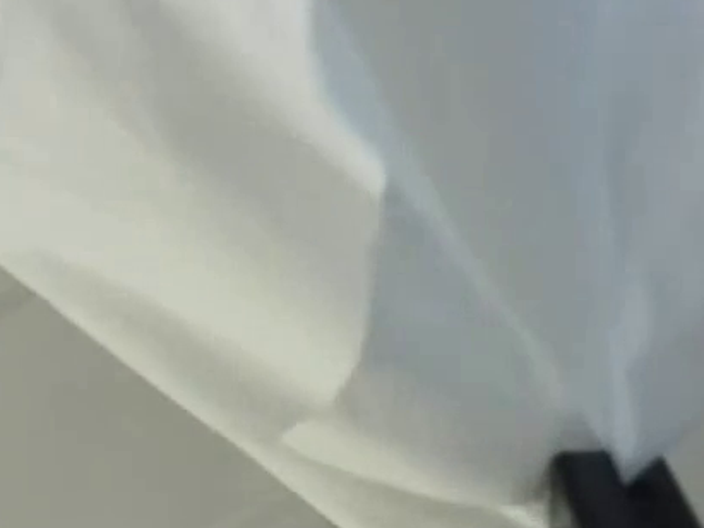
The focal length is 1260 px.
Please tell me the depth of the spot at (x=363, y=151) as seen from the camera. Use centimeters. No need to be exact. 16
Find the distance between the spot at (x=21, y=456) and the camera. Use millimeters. 450
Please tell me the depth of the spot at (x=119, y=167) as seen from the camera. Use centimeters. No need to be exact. 17
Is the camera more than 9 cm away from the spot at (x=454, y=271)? Yes
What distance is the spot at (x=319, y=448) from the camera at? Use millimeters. 175
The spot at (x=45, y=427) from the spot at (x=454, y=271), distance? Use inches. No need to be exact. 13
